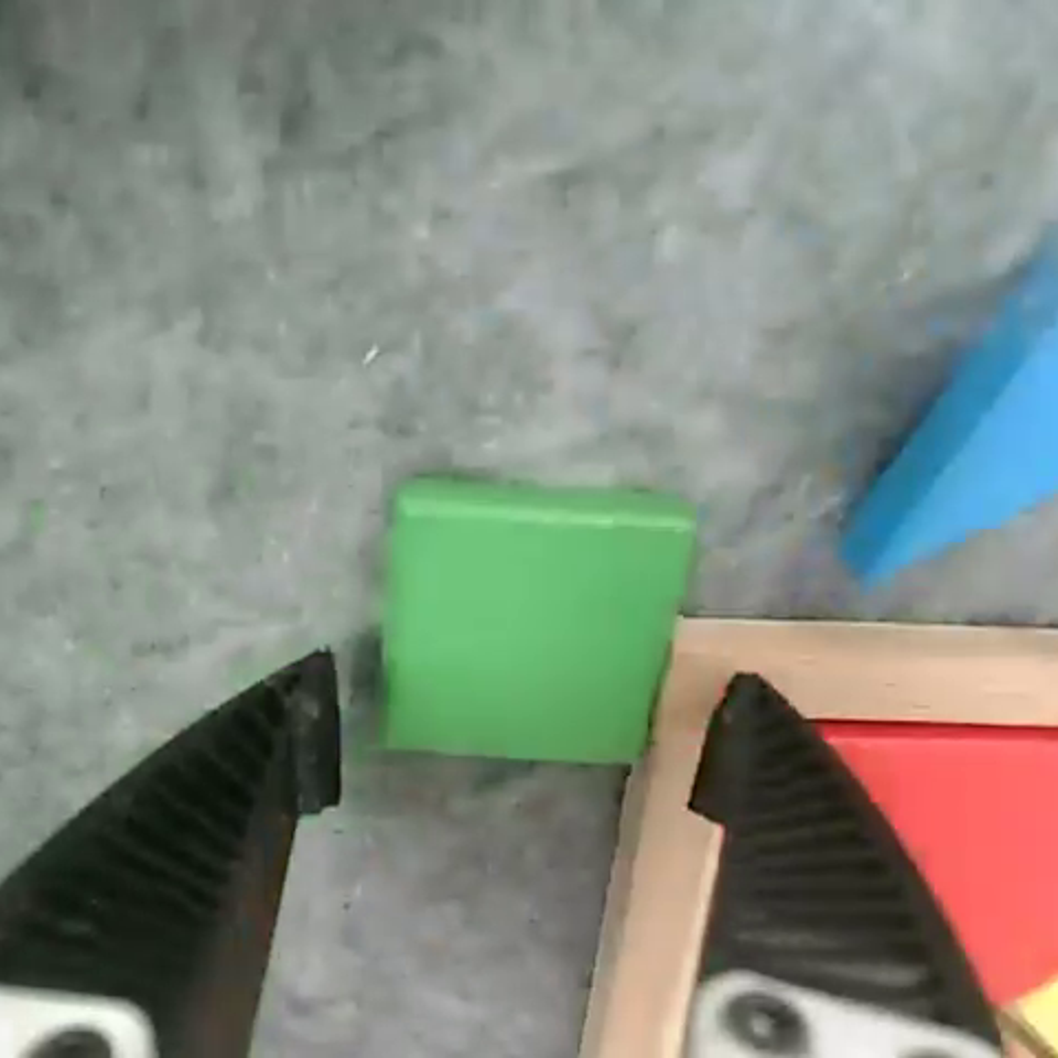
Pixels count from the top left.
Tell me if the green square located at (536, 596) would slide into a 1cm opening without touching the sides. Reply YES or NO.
NO
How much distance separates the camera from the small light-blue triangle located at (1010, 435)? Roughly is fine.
11cm or so.
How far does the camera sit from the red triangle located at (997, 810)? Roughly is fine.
Maybe 13cm.
